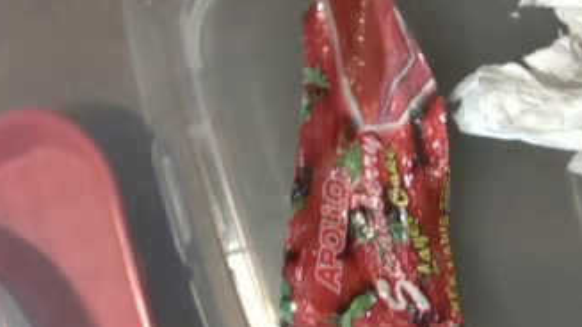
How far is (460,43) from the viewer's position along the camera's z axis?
172 millimetres

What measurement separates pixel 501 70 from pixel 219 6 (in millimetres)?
105

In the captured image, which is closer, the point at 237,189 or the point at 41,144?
the point at 237,189

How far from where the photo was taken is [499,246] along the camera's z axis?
16.5 cm

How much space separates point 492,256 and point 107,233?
14.0cm

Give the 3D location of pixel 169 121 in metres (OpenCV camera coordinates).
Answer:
(-0.043, -0.015, 0.215)

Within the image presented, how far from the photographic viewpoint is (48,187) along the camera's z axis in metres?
0.24

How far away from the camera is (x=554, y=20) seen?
6.32 inches

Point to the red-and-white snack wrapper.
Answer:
(369, 178)

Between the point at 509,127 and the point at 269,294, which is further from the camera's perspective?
the point at 269,294

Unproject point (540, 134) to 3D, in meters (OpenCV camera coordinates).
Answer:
(0.065, -0.008, 0.144)

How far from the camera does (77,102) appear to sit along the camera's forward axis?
23.6 centimetres

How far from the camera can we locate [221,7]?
20.9 centimetres

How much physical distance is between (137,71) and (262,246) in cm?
8.3

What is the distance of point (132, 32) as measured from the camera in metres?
0.23

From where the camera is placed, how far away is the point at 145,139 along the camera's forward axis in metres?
0.22

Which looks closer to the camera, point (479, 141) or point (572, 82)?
point (572, 82)

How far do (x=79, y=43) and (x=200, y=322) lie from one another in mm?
121
